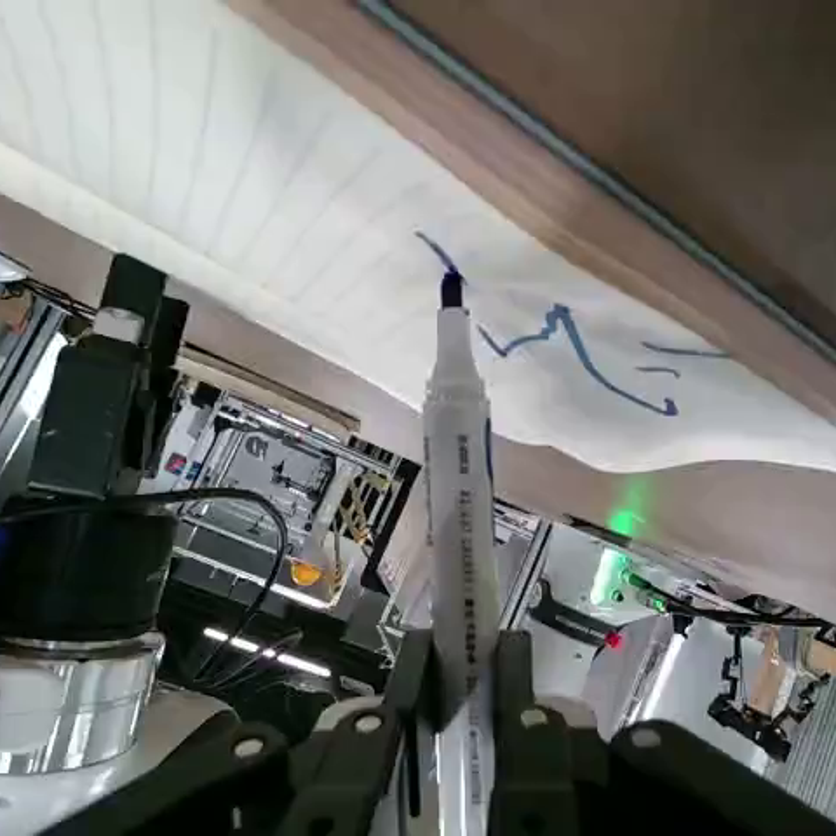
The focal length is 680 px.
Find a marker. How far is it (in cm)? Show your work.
Pixel: (458, 425)
Endpoints: (432, 551), (491, 549)
Apparent size = sqrt((491 - 432)**2 + (551 - 549)**2) = 59 px
True size ~ 1.2 cm
Depth = focal length * true size / apparent size = 680 * 1.2 / 59 = 13.8 cm
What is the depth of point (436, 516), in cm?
13.5
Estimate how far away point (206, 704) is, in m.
0.396
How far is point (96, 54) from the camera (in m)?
0.105
